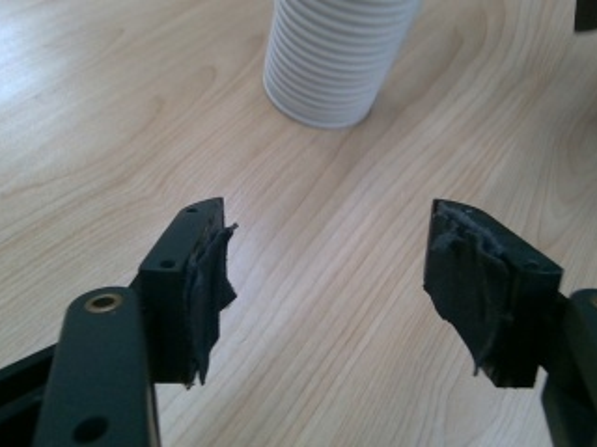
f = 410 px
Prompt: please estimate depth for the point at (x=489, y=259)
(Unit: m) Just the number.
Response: 0.079

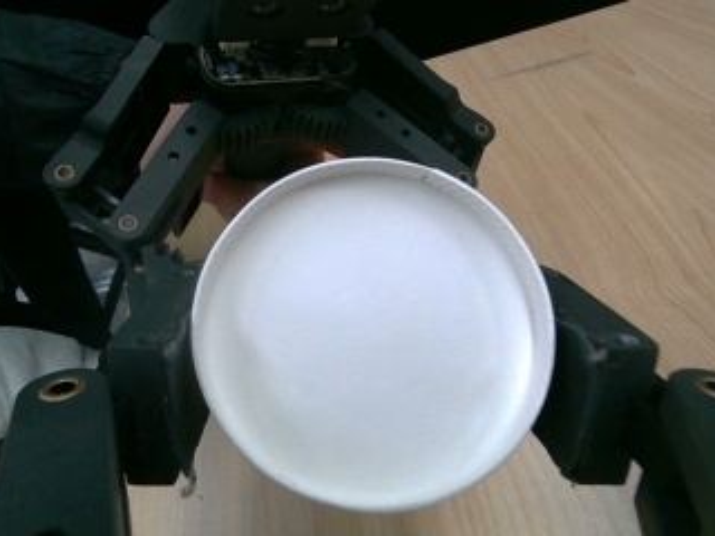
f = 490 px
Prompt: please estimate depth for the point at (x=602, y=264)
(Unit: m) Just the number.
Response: 0.272

